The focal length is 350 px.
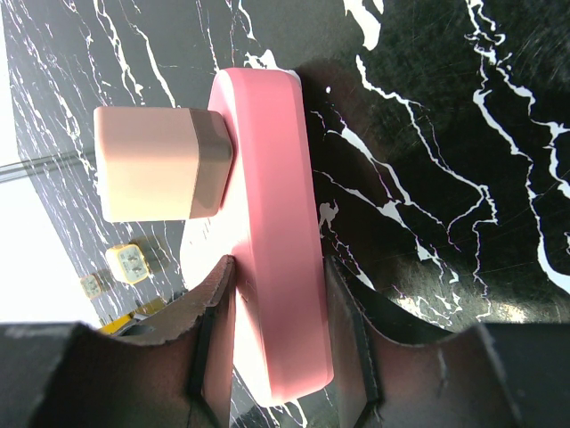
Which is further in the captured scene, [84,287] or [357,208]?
[84,287]

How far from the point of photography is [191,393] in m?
0.069

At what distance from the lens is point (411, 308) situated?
0.149 m

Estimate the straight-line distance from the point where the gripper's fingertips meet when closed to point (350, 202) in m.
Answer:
0.039

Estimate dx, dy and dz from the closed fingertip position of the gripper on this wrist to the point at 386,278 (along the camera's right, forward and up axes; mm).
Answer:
(45, 4, -7)

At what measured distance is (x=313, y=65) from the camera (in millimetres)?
140

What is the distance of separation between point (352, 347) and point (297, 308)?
1.74 inches

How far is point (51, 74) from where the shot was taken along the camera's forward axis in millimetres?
399

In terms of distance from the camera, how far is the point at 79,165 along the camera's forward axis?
453 mm

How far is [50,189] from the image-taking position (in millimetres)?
674

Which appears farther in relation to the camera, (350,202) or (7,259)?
(7,259)

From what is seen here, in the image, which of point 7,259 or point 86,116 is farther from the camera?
point 7,259

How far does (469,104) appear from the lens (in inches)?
4.14

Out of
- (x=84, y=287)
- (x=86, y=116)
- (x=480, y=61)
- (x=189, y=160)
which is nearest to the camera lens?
(x=480, y=61)

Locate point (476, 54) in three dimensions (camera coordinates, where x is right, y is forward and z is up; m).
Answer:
(0.054, 0.099, 0.047)

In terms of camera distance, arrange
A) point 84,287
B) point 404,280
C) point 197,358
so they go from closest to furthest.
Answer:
1. point 197,358
2. point 404,280
3. point 84,287

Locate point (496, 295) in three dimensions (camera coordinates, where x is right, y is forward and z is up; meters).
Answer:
(0.072, 0.120, -0.027)

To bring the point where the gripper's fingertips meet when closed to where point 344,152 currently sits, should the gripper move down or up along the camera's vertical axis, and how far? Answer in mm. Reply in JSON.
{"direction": "up", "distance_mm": 47}

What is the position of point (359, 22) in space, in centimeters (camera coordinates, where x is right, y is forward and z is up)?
(2.5, 12.0, 6.8)

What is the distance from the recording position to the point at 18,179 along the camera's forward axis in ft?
2.760

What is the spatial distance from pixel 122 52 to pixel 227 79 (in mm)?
175

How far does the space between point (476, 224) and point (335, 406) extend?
16.1cm

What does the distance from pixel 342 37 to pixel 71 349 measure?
0.128 metres

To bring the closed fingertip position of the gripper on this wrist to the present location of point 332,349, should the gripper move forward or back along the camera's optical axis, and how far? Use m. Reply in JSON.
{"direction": "back", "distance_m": 0.025}

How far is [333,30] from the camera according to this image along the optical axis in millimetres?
128

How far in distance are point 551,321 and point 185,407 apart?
4.54 inches

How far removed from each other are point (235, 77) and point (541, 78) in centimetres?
9.5
